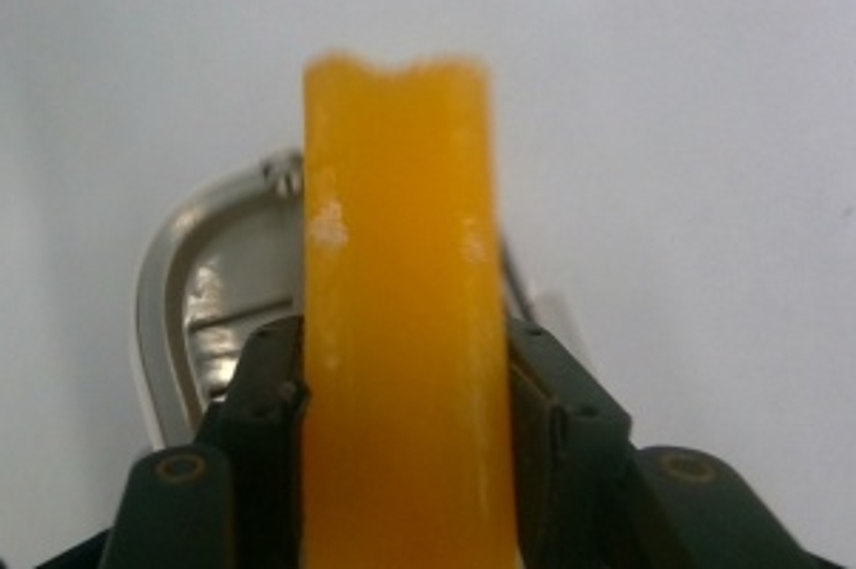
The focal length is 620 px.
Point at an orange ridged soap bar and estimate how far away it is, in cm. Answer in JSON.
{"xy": [408, 507], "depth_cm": 8.1}
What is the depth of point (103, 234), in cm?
19.4
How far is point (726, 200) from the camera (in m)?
0.188
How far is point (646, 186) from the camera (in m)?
0.190
